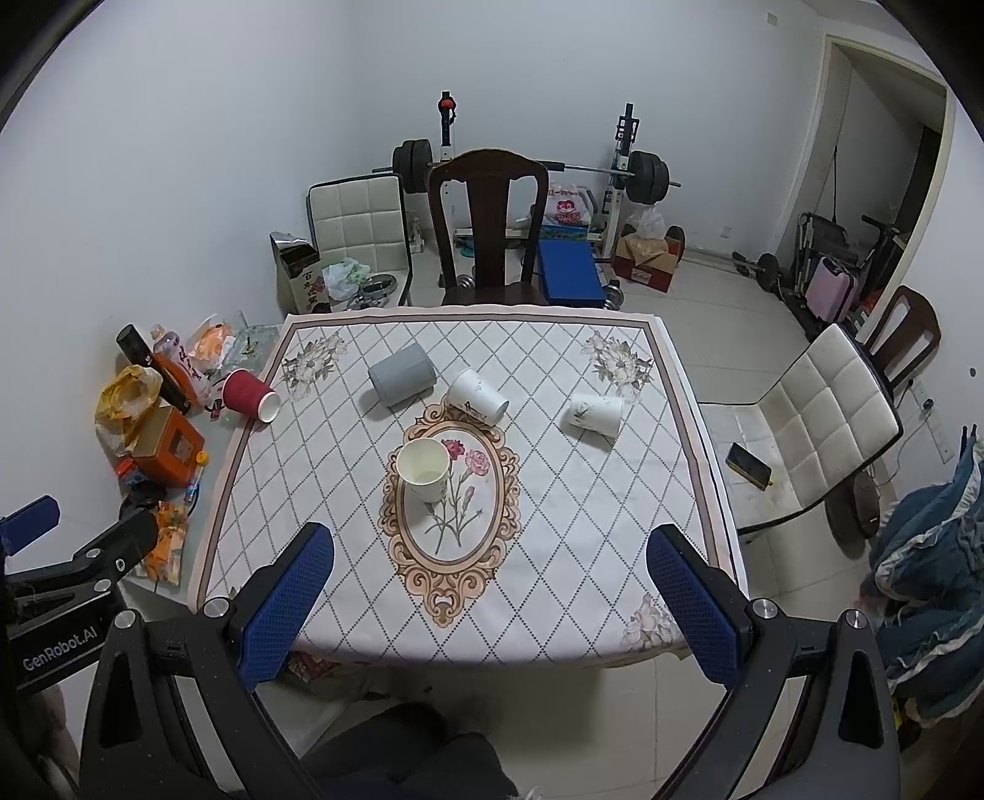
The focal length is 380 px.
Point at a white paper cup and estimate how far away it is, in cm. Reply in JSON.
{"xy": [469, 392], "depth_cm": 61.7}
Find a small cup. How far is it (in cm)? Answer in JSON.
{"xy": [247, 396], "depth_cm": 61.1}
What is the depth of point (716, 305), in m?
2.098
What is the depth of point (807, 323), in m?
1.967
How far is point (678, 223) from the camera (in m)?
2.234
